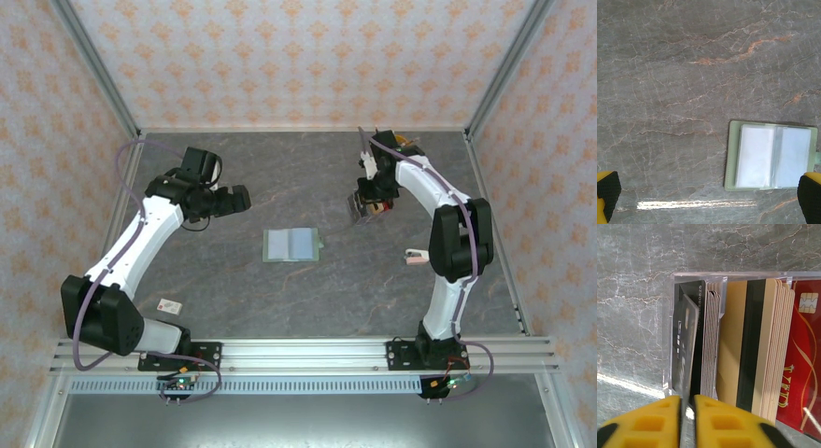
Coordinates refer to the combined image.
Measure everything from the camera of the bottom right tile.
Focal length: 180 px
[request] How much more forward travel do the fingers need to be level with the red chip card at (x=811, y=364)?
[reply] 1.4 centimetres
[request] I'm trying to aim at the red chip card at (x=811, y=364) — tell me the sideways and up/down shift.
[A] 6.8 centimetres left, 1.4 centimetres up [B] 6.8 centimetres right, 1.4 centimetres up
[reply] B
